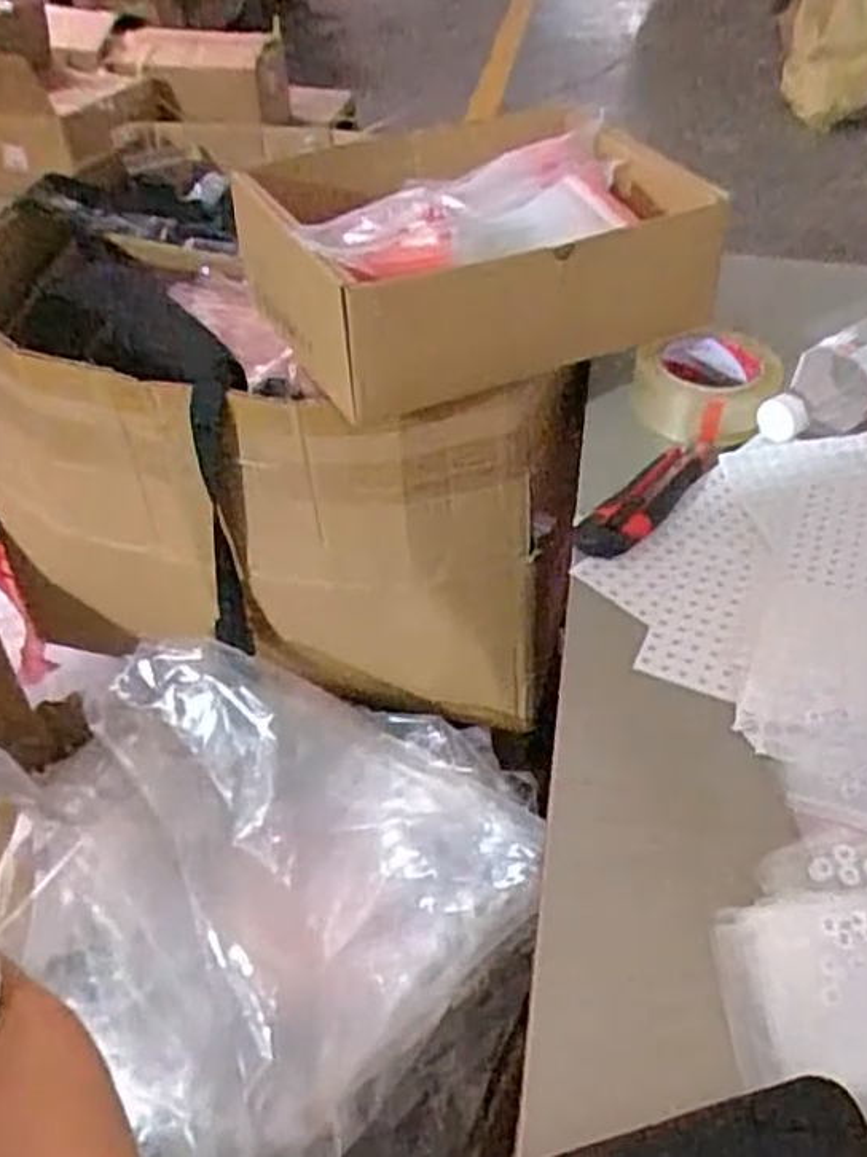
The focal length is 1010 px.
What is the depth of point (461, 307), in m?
0.687
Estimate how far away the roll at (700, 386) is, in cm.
78.5
